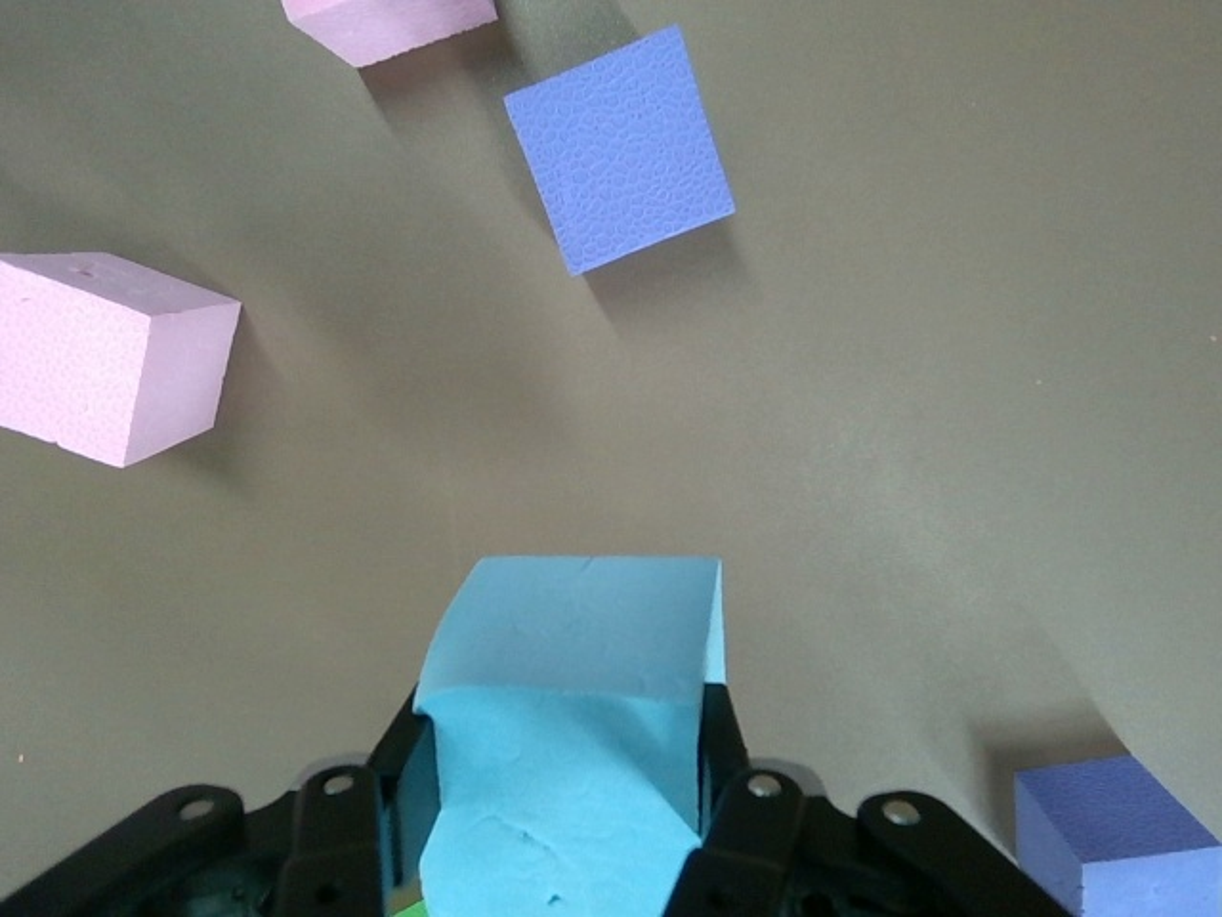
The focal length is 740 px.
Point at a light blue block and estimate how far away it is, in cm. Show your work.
Pixel: (566, 673)
Edges: (438, 737), (697, 737)
Size in pixels = 697 − 438 = 259 px
Physical size ≈ 4.9 cm
Depth = focal length × physical size ÷ size in pixels = 740 × 4.9 ÷ 259 = 14.0 cm
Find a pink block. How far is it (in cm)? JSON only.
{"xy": [111, 344], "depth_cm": 25.9}
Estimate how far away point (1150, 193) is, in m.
0.30
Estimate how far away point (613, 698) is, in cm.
13.0
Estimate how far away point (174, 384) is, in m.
0.29
